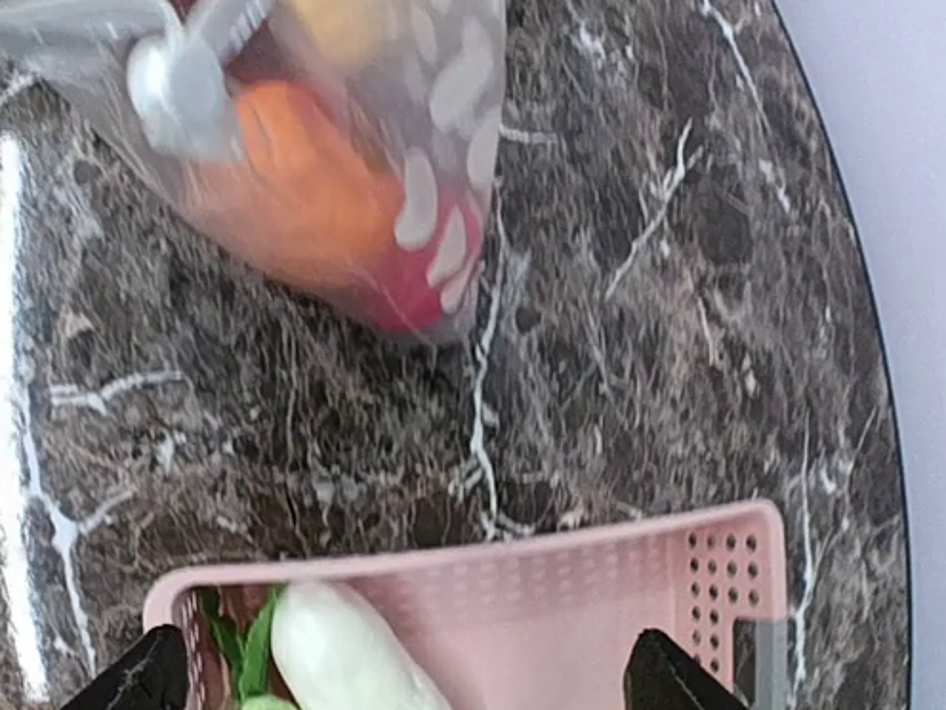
**Question:** Gripper fixed: must the white radish at (367, 689) move left to align with it?
**Answer:** No.

**Question:** So if the arm pushes the gripper 0.08 m forward, do the fingertips end up past the white radish at (367, 689) or not?
**Answer:** No.

